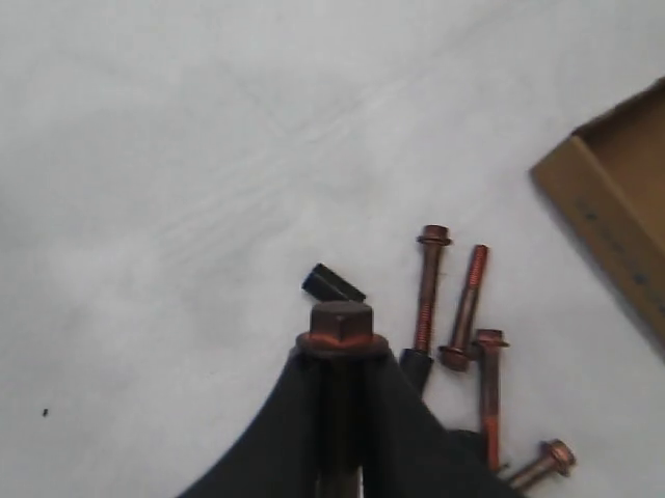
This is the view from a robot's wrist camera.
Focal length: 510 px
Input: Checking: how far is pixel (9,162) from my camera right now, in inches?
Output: About 11.7 inches.
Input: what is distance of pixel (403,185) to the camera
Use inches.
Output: The camera is 12.1 inches from pixel (403,185).
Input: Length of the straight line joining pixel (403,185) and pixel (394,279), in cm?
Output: I'd say 5.8 centimetres.
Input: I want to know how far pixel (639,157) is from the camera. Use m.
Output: Approximately 0.320 metres.
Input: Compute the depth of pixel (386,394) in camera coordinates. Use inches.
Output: 3.5 inches, roughly.
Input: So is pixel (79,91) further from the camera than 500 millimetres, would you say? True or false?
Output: false
